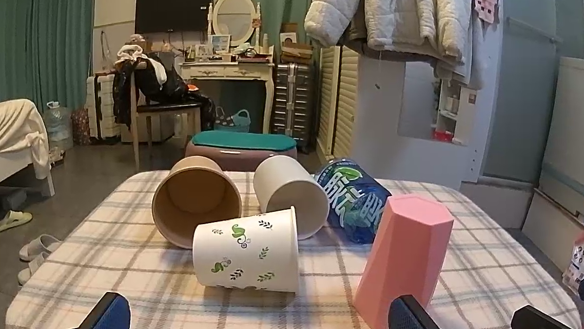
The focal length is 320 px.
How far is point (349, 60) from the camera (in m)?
1.54
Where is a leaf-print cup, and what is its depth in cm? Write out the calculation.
Pixel: (248, 252)
Edge pixels: (193, 254), (297, 249)
Size in pixels = √((297 − 193)² + (254 − 249)²) = 104 px
Physical size ≈ 8.1 cm
Depth = focal length × physical size ÷ size in pixels = 320 × 8.1 ÷ 104 = 24.9 cm
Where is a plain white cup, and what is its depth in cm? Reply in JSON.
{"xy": [283, 185], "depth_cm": 31.7}
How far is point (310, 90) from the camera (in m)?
2.32
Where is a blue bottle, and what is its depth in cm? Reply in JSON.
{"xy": [356, 199], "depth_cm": 31.2}
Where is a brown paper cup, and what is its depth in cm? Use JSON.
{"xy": [197, 192], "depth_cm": 36.9}
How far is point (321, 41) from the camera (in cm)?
94.6
